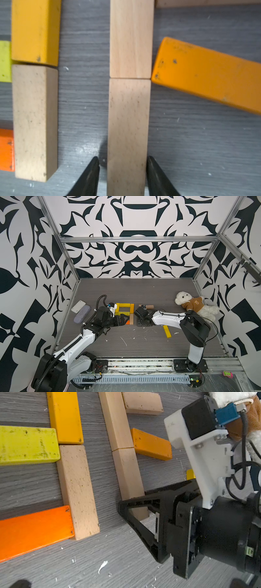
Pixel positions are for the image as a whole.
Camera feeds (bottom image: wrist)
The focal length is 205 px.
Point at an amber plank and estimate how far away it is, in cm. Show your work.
Location: (63, 398)
Edges: (47, 400), (77, 397)
Size in pixels = √((77 − 47)² + (400 − 397)²) = 30 px
Physical size ≈ 3.2 cm
Depth = focal length × physical size / size in pixels = 205 × 3.2 / 30 = 21.9 cm
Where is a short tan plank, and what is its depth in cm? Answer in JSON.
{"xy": [141, 400], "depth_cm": 31.0}
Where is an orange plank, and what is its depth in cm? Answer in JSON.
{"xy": [12, 539], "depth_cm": 16.0}
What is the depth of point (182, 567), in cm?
17.5
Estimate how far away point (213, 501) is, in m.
0.185
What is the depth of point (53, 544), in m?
0.195
